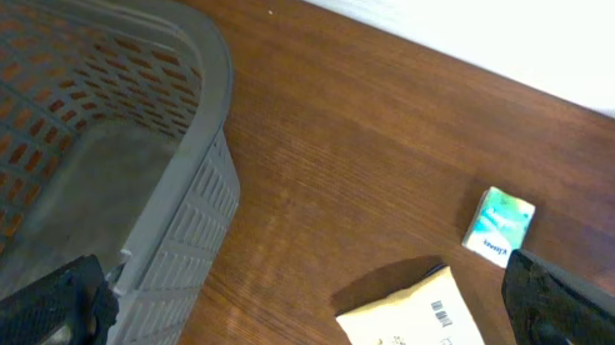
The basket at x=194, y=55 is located 0.197 m from the end effector's fingertips.
